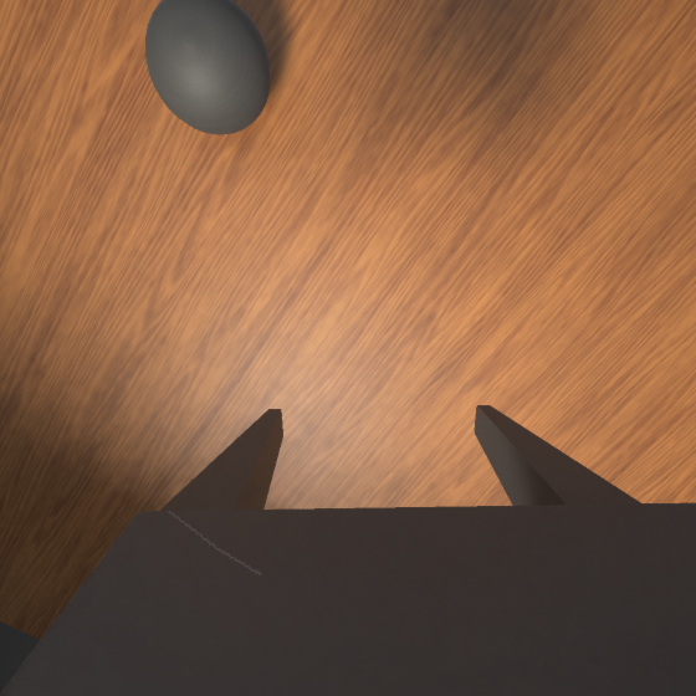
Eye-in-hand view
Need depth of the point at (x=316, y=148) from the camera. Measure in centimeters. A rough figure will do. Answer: Approximately 26 centimetres
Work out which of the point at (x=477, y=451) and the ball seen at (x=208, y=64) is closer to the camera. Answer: The ball seen at (x=208, y=64)
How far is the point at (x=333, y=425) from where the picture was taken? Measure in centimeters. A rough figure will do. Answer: Approximately 32 centimetres
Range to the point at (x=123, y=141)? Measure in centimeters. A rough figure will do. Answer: Approximately 26 centimetres
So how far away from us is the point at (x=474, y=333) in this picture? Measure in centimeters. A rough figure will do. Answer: Approximately 30 centimetres
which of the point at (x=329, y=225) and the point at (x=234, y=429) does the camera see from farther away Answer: The point at (x=234, y=429)
